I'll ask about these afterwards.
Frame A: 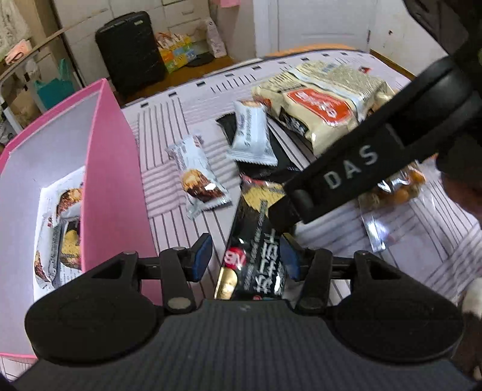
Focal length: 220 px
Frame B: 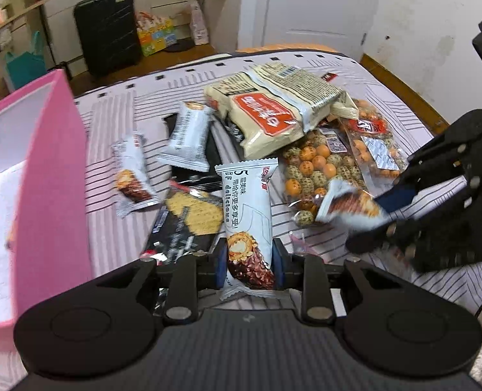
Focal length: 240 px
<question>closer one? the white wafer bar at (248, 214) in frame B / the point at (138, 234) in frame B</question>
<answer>white wafer bar at (248, 214) in frame B</answer>
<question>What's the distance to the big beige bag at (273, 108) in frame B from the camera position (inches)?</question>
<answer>9.1</answer>
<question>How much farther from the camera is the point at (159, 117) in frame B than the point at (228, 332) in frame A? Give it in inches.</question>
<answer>9.8</answer>
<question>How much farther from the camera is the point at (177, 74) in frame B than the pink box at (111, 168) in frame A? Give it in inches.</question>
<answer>8.5</answer>
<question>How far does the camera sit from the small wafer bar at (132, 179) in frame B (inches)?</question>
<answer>8.5</answer>
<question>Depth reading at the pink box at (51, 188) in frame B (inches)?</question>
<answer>5.8</answer>
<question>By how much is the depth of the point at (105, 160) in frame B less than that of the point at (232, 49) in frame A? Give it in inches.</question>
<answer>43.1</answer>
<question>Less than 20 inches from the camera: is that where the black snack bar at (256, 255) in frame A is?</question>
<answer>Yep</answer>
